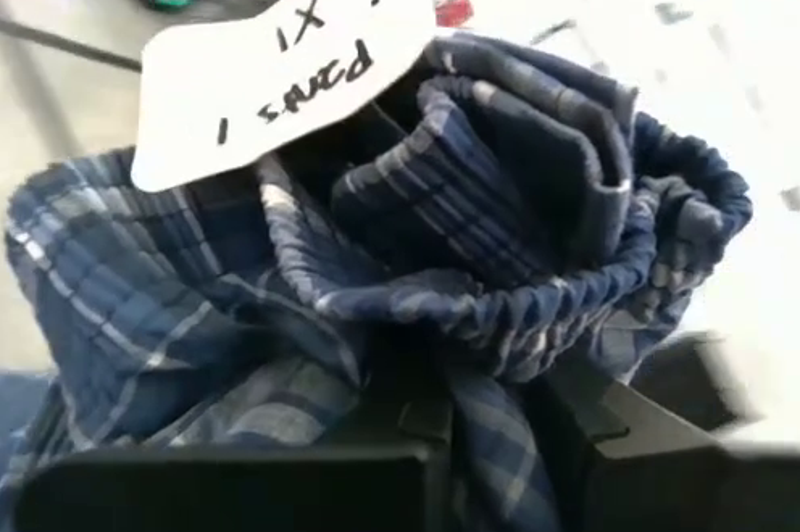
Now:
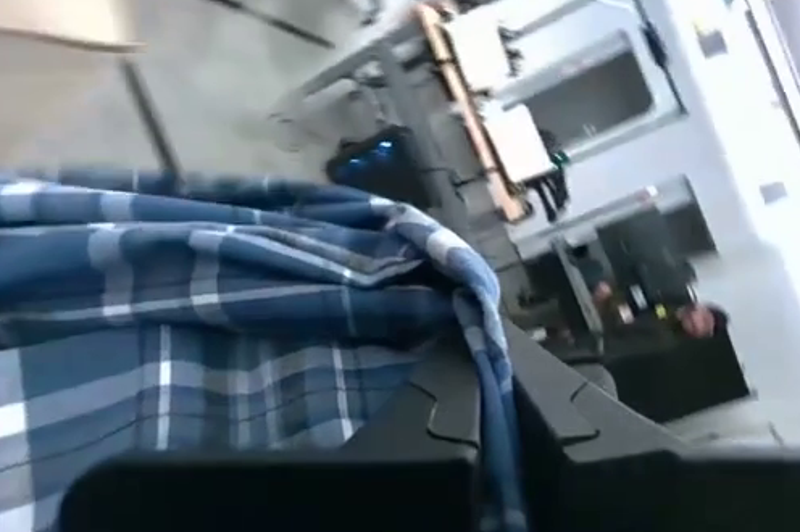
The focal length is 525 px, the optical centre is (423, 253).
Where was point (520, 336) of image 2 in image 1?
on the gripper
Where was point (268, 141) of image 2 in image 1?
hidden
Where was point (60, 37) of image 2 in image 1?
out of view
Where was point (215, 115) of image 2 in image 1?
hidden
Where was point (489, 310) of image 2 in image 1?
moved
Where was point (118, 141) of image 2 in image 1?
hidden
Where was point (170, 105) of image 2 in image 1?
hidden
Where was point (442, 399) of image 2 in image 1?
on the gripper
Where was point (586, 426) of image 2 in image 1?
on the gripper
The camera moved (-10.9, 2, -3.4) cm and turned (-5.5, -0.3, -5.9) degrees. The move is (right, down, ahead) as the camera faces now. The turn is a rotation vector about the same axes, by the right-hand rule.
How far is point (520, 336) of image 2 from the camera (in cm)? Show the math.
Match in image 1: it moves with the camera, so can't triangulate
Depth by eye ≈ 9.2 cm
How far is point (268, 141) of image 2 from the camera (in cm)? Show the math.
Match in image 1: hidden, so can't triangulate
Depth by eye ≈ 238.4 cm
